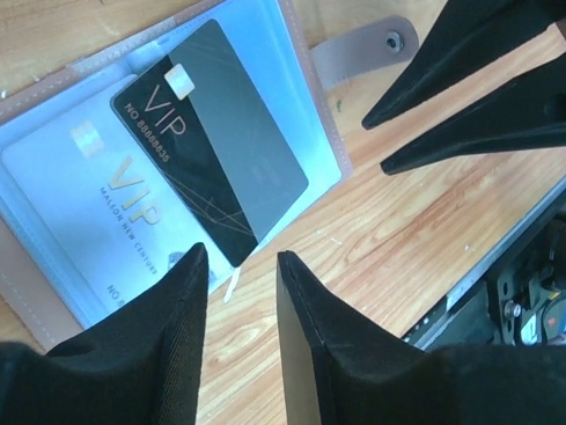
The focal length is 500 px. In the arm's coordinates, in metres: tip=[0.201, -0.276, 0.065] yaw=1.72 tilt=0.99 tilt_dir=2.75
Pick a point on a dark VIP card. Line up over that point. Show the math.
Dark VIP card: pixel (190, 108)
Going straight down, the gripper lands at: (165, 237)
Offset right in the image ≈ 0.009 m
Offset up in the image ≈ 0.048 m
Image right, in the arm's axes = (cos(yaw), sin(yaw)) = (cos(1.72), sin(1.72)) = (-0.149, 0.989)
Image up, in the arm's axes = (-sin(yaw), cos(yaw)) = (-0.989, -0.149)
Move = offset right × image right + offset up × image up = 0.009 × (-0.149, 0.989) + 0.048 × (-0.989, -0.149) = (-0.049, 0.002) m
Goal = tip + move = (0.201, -0.276) + (-0.049, 0.002) = (0.152, -0.274) m
Length of the move = √((-0.049)² + 0.002²) = 0.049 m
Already lined up (within 0.02 m)? 0.049 ≥ 0.02, so no
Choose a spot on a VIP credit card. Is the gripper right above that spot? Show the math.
VIP credit card: pixel (125, 227)
Going straight down, the gripper lands at: (165, 237)
Offset right in the image ≈ -0.016 m
Offset up in the image ≈ 0.004 m
Image right, in the arm's axes = (cos(yaw), sin(yaw)) = (cos(1.72), sin(1.72)) = (-0.149, 0.989)
Image up, in the arm's axes = (-sin(yaw), cos(yaw)) = (-0.989, -0.149)
Move = offset right × image right + offset up × image up = -0.016 × (-0.149, 0.989) + 0.004 × (-0.989, -0.149) = (-0.002, -0.016) m
Goal = tip + move = (0.201, -0.276) + (-0.002, -0.016) = (0.199, -0.292) m
Length of the move = √((-0.002)² + (-0.016)²) = 0.016 m
Lined up (within 0.02 m)? 0.016 < 0.02, so yes
